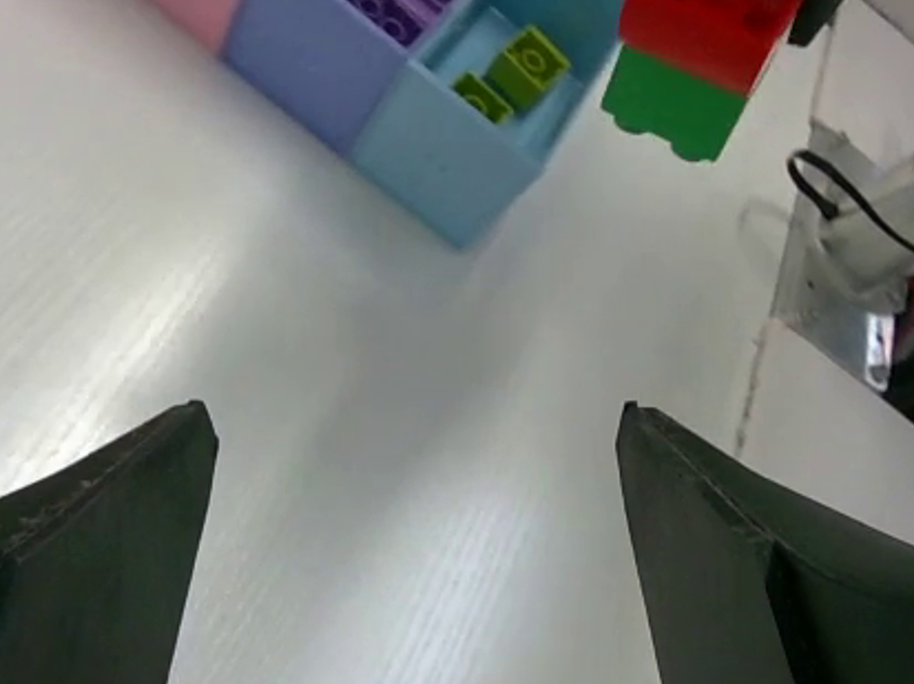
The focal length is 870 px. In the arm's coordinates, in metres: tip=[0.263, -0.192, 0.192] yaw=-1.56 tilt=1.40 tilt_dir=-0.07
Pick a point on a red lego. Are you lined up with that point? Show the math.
Red lego: at (711, 9)
Going straight down, the gripper lands at: (201, 621)
Gap right in the picture ≈ 0.050 m
Gap up in the picture ≈ 0.085 m
Picture right, in the arm's axes = (cos(yaw), sin(yaw)) = (cos(-1.56), sin(-1.56)) = (0.011, -1.000)
Picture up, in the arm's axes = (-sin(yaw), cos(yaw)) = (1.000, 0.011)
Move = gap right × picture right + gap up × picture up = 0.050 × (0.011, -1.000) + 0.085 × (1.000, 0.011) = (0.086, -0.049) m
Goal = tip + move = (0.263, -0.192) + (0.086, -0.049) = (0.349, -0.241) m
Length of the move = √(0.086² + (-0.049)²) = 0.099 m
Lined up (within 0.02 m)? 0.099 ≥ 0.02, so no
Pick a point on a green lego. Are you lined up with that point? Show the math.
Green lego: at (656, 98)
Going straight down, the gripper lands at: (201, 621)
Gap right in the picture ≈ 0.054 m
Gap up in the picture ≈ 0.084 m
Picture right, in the arm's axes = (cos(yaw), sin(yaw)) = (cos(-1.56), sin(-1.56)) = (0.011, -1.000)
Picture up, in the arm's axes = (-sin(yaw), cos(yaw)) = (1.000, 0.011)
Move = gap right × picture right + gap up × picture up = 0.054 × (0.011, -1.000) + 0.084 × (1.000, 0.011) = (0.085, -0.053) m
Goal = tip + move = (0.263, -0.192) + (0.085, -0.053) = (0.348, -0.245) m
Length of the move = √(0.085² + (-0.053)²) = 0.100 m
Lined up (within 0.02 m)? 0.100 ≥ 0.02, so no
